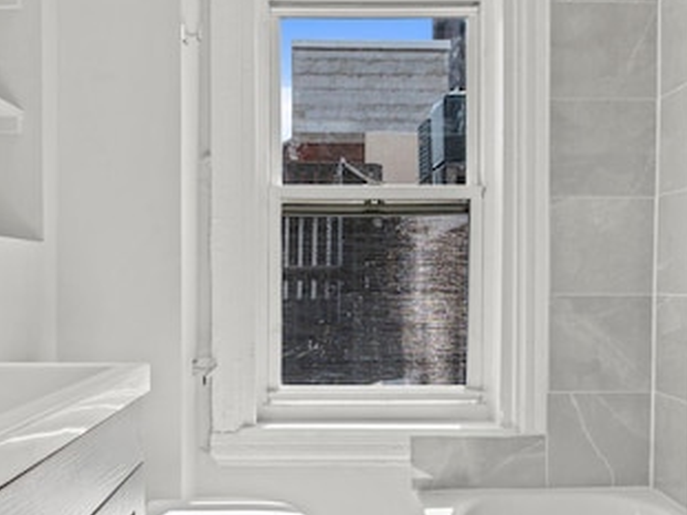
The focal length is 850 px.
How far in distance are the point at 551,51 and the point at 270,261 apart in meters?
1.04

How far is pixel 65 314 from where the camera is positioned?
2341mm

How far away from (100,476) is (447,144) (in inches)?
72.4

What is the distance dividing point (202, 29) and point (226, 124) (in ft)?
0.97

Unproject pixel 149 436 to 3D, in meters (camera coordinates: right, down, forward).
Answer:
(-0.55, 0.50, 2.35)

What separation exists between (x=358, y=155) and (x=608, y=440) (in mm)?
1158

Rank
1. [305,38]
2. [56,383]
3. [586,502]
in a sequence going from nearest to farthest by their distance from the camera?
1. [56,383]
2. [586,502]
3. [305,38]

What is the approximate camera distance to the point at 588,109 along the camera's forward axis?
247cm

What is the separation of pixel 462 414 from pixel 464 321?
30 cm

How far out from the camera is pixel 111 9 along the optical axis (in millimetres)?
2357

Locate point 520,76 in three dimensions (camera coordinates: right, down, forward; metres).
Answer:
(0.51, -0.52, 2.49)

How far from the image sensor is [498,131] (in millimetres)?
2565

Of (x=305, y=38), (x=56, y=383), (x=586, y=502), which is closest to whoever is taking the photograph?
(x=56, y=383)

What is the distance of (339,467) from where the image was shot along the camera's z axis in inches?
99.9

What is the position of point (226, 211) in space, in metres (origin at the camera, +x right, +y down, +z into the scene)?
(-0.35, -0.14, 2.54)

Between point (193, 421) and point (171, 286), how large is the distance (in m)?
0.42

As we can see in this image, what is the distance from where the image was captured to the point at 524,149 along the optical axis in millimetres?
2481

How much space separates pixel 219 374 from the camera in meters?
2.51

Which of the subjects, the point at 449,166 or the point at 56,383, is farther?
the point at 449,166

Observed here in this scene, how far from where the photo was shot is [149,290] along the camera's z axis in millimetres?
2349

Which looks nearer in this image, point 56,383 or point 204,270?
point 56,383

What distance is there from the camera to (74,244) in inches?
92.5

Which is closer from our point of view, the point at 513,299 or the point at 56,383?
the point at 56,383
